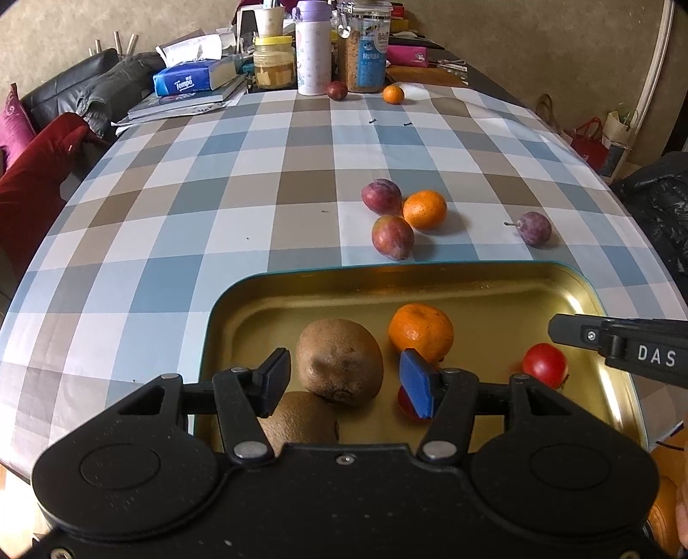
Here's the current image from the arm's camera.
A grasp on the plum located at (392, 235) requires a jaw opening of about 36 mm.
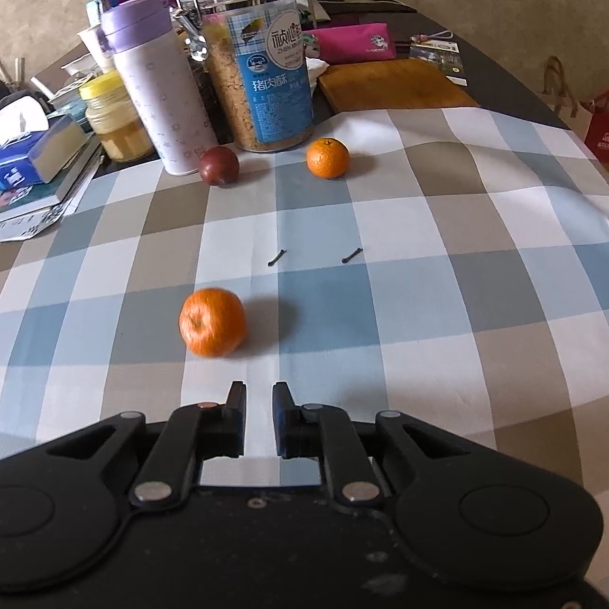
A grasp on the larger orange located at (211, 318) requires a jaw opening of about 41 mm.
